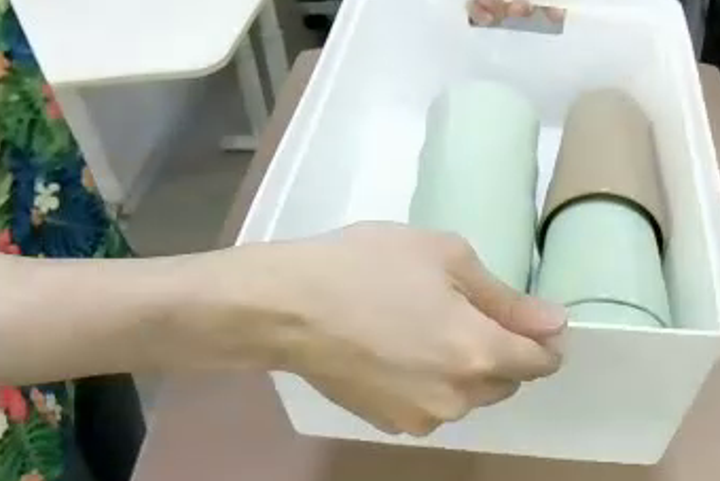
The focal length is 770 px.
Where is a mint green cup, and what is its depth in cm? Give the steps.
Position in the image: (479, 153)
Opposite edges: (420, 169), (534, 191)
Apparent span = sqrt((534 - 420)^2 + (191 - 169)^2) = 116 px
Real span ≈ 7.9 cm
Distance from the camera = focal length * real span / apparent span = 770 * 7.9 / 116 = 52.4 cm
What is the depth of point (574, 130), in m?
0.538
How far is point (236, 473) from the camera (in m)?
0.655
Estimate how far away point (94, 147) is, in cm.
213.1
